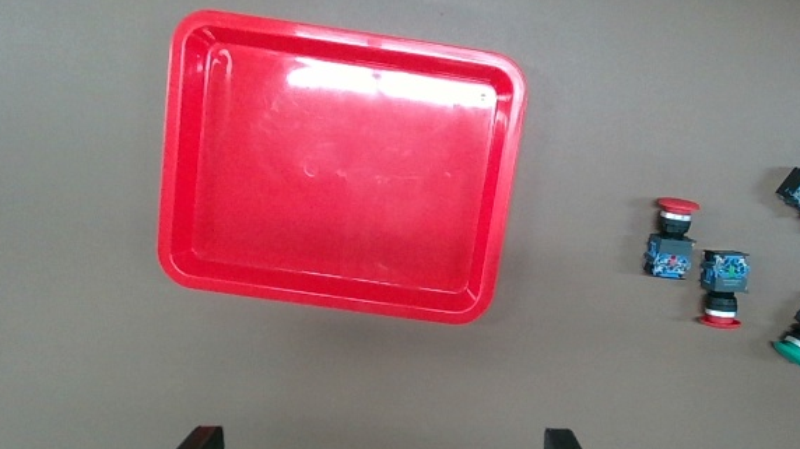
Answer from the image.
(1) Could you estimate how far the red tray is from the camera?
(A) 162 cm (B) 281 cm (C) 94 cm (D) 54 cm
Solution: D
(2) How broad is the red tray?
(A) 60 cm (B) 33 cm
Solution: B
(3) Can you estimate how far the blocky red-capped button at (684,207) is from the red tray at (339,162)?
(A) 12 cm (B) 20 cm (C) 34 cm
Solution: C
